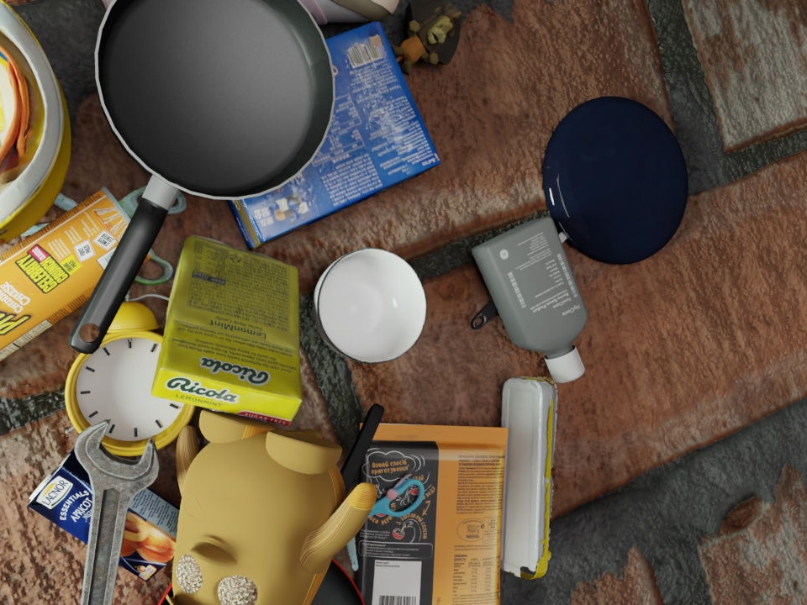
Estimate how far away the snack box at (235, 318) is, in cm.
69.5
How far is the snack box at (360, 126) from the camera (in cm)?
76.0
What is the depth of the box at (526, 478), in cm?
82.5
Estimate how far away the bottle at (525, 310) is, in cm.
83.7
